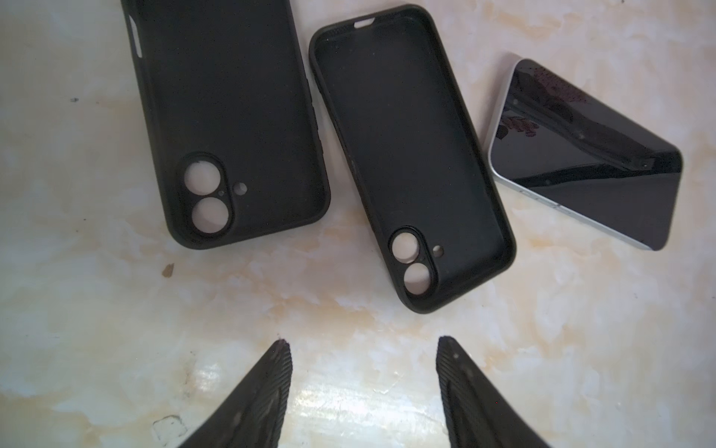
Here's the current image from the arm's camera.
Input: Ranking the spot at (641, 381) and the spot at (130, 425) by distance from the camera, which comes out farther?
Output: the spot at (641, 381)
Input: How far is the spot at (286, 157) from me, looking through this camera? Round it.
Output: 13 cm
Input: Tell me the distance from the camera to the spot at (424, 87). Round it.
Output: 14 cm
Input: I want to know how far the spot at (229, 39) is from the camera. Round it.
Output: 12 cm
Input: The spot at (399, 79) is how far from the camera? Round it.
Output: 14 cm
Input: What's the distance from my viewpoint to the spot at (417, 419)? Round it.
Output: 14 cm
